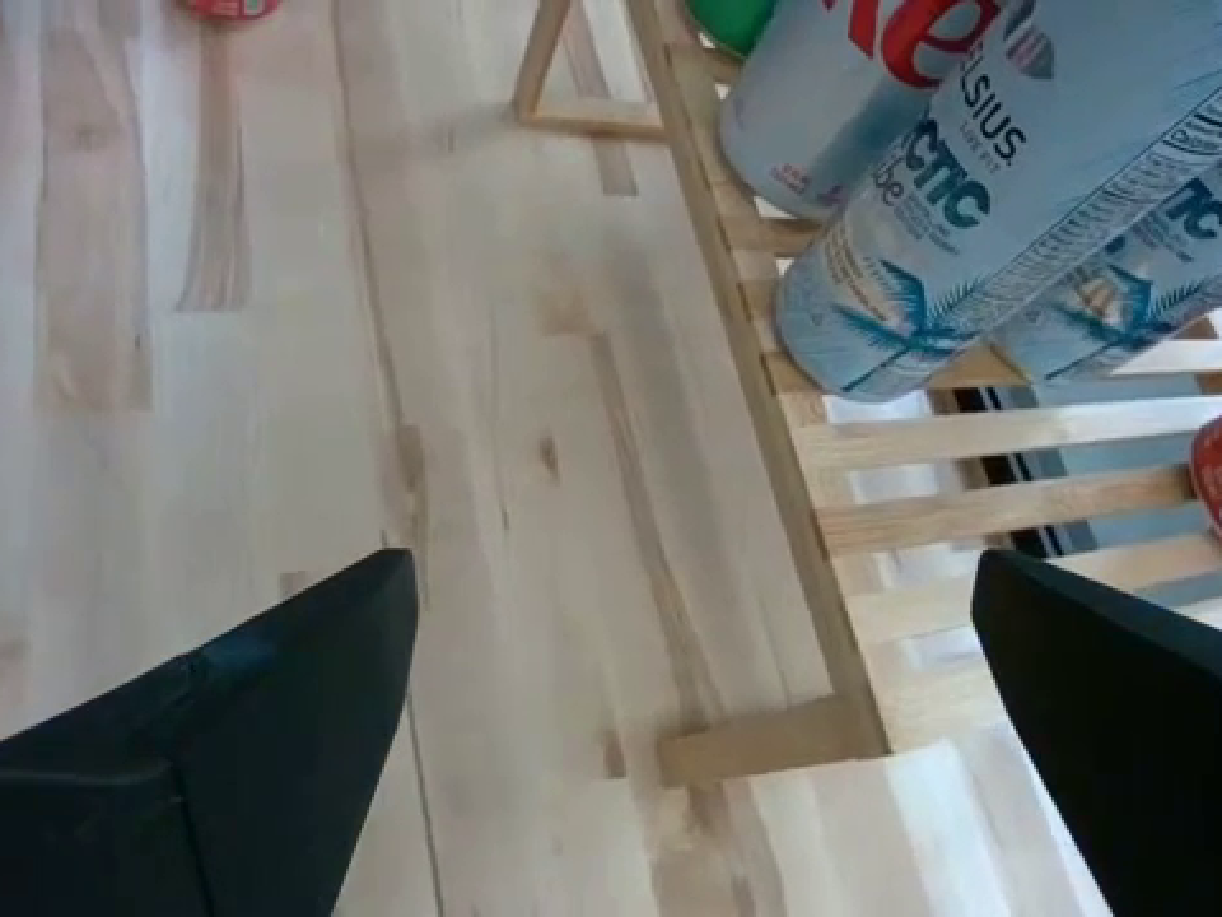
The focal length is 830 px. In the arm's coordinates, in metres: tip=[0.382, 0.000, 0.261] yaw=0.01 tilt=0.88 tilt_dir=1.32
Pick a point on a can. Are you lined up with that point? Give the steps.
Can: pixel (1042, 154)
Spot straight below the gripper: (469, 788)
Offset right in the picture: about 0.078 m
Offset up in the picture: about 0.103 m
Picture right, in the arm's axes = (cos(yaw), sin(yaw)) = (cos(0.01), sin(0.01)) = (1.000, 0.010)
Picture up, in the arm's axes = (-sin(yaw), cos(yaw)) = (-0.010, 1.000)
Move = offset right * picture right + offset up * picture up = 0.078 * (1.000, 0.010) + 0.103 * (-0.010, 1.000) = (0.077, 0.104) m
Goal = tip + move = (0.382, 0.000) + (0.077, 0.104) = (0.459, 0.104) m
Distance to move = sqrt(0.077^2 + 0.104^2) = 0.129 m
Lined up (within 0.02 m)? 0.129 >= 0.02, so no
